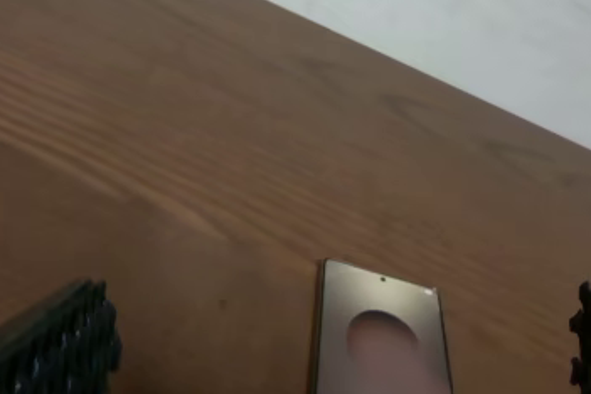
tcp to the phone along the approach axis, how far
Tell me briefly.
Still 0.129 meters.
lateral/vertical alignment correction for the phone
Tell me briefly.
Move the gripper 0.013 meters right and 0.172 meters down.
